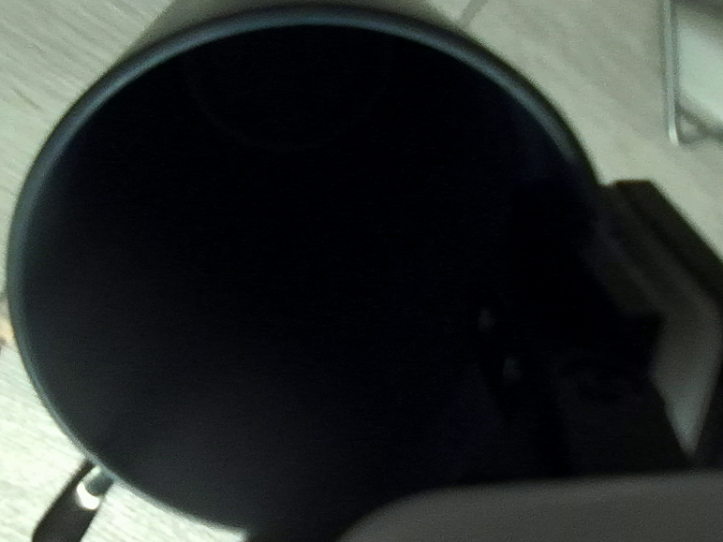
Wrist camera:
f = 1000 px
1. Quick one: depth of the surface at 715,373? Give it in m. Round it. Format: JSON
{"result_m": 0.15}
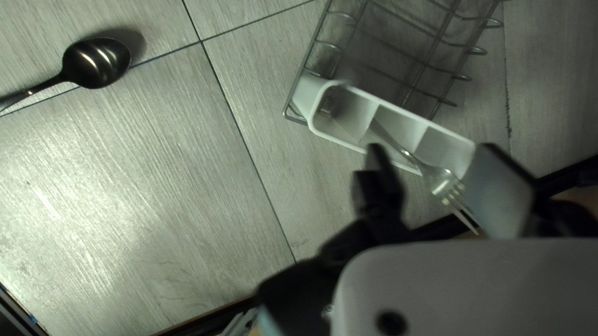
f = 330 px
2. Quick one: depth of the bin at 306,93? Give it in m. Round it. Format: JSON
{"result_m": 0.29}
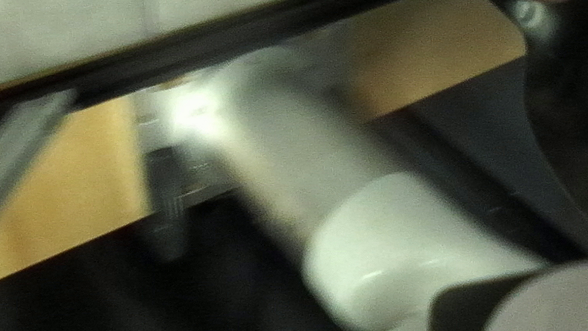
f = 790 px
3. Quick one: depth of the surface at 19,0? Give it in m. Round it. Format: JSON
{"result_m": 0.47}
